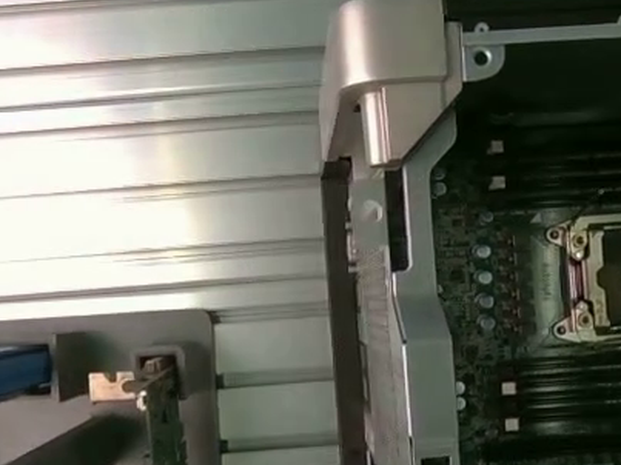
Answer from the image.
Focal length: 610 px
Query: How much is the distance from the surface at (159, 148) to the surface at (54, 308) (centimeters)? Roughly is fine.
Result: ~12 cm
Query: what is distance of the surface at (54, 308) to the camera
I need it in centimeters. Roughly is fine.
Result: ~37 cm
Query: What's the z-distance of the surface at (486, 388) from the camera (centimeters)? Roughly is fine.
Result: ~35 cm
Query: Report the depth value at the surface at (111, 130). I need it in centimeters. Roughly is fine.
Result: ~38 cm
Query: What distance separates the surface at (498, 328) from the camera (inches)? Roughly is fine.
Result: ~14 in
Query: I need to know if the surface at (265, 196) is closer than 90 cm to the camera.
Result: yes
